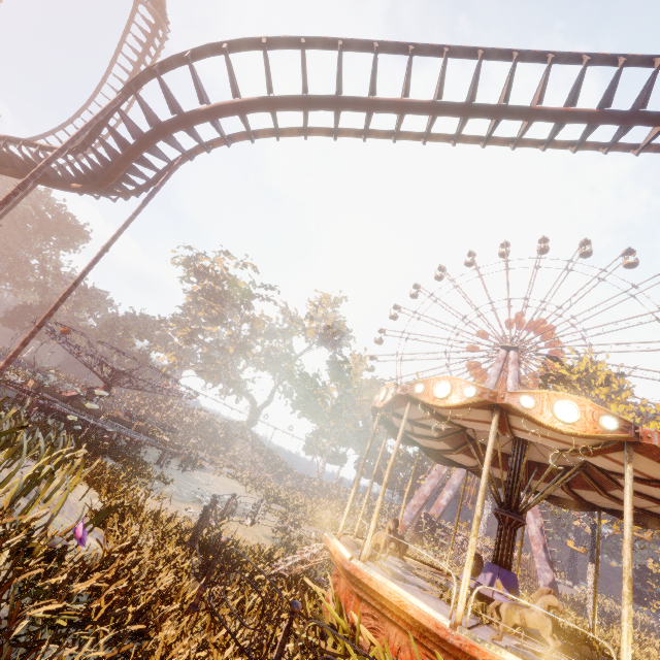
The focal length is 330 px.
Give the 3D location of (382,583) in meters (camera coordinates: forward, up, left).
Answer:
(5.48, -4.20, -0.86)

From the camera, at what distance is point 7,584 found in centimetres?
251

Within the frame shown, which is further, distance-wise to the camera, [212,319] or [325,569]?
[212,319]

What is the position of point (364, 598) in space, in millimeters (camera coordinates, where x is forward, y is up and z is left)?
(5781, -4706, -605)

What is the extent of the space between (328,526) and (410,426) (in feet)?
45.4

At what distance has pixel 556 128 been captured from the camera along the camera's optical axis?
9469 millimetres

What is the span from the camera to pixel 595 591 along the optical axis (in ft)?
29.0

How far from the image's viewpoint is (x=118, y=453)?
14.6 metres

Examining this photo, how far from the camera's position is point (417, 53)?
8.70 metres

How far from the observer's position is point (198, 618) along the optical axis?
224 inches

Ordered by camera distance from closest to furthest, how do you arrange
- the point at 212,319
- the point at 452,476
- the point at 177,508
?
the point at 177,508 → the point at 452,476 → the point at 212,319

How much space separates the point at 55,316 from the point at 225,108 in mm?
58559

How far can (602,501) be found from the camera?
874cm

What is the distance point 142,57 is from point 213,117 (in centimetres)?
2305

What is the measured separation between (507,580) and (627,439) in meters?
4.40

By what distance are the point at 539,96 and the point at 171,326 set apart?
52.8 metres

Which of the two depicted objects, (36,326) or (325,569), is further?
(325,569)

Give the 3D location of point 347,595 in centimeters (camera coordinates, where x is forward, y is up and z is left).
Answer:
(644, -518, -33)

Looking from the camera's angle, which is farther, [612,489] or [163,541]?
[612,489]

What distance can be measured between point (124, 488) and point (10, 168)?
15.0m

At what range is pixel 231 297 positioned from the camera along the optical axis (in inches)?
1876

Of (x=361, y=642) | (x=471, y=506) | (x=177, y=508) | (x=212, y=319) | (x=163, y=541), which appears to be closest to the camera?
(x=361, y=642)

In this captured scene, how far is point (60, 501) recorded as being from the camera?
19.2 ft
